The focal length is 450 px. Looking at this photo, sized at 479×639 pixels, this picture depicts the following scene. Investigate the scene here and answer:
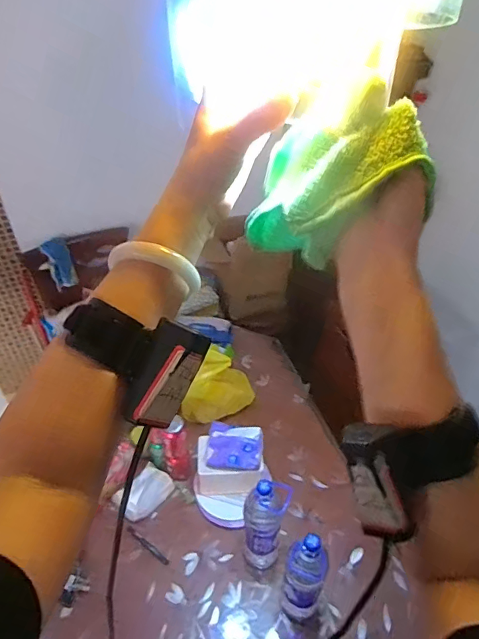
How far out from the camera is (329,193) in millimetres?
301

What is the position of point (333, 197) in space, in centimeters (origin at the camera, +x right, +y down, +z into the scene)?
(6.3, -8.1, 29.9)

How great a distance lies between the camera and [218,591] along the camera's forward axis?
106.0cm

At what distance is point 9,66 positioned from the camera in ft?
4.623

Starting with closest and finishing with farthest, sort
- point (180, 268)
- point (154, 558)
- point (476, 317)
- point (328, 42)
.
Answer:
point (180, 268)
point (328, 42)
point (154, 558)
point (476, 317)

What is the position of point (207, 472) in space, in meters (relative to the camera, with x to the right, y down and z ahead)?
(-0.083, 0.392, 1.169)

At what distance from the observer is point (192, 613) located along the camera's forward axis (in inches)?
40.14

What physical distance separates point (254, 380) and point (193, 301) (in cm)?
63.3

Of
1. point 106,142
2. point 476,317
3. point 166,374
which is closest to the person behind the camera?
point 166,374

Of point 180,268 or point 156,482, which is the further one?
point 156,482

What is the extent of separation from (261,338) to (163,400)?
1399 mm

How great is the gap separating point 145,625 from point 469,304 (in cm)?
179.0

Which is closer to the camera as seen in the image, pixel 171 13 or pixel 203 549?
pixel 171 13

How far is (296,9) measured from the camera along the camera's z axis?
426 millimetres

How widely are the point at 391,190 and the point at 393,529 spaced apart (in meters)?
0.213

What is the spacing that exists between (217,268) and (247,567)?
1247mm

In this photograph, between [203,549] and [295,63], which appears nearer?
[295,63]

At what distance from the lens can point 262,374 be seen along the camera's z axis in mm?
1539

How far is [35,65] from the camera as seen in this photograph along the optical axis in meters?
1.439

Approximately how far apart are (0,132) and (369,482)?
65.97 inches

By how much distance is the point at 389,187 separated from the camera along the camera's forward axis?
0.298 m

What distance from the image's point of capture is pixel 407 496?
0.290m

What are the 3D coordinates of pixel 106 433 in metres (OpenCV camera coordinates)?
(-0.086, 0.074, 0.298)
